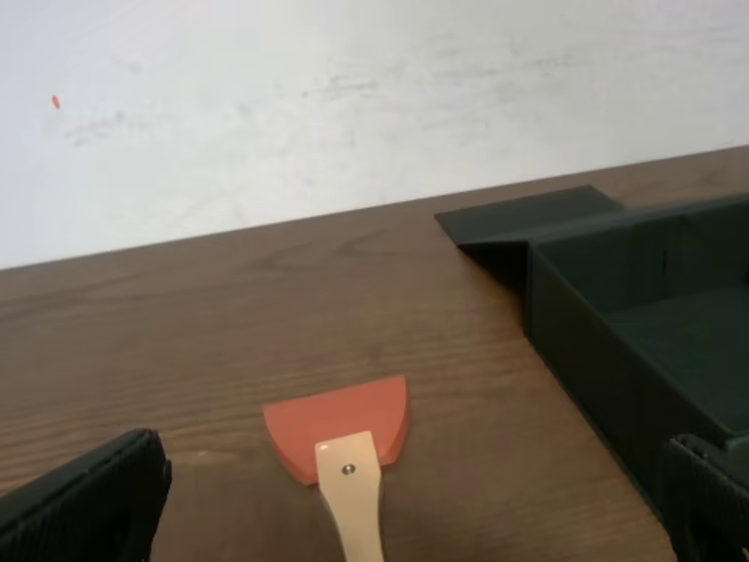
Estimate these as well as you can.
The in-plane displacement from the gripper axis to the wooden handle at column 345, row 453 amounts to 39 mm to the left and 142 mm down.
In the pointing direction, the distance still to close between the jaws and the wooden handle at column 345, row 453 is 145 mm.
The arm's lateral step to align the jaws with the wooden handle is 39 mm to the left.
